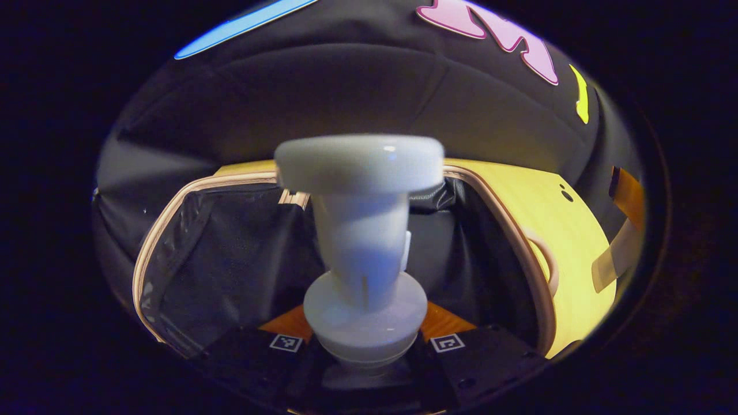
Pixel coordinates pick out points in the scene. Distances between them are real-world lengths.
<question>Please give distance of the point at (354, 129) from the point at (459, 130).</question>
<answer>Roughly 183 mm.</answer>
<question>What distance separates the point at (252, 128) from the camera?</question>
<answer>The point at (252, 128) sits about 229 mm away.</answer>
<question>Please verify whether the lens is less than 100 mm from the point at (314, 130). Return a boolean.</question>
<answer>False</answer>
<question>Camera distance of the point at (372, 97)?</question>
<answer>Somewhere near 213 mm.</answer>
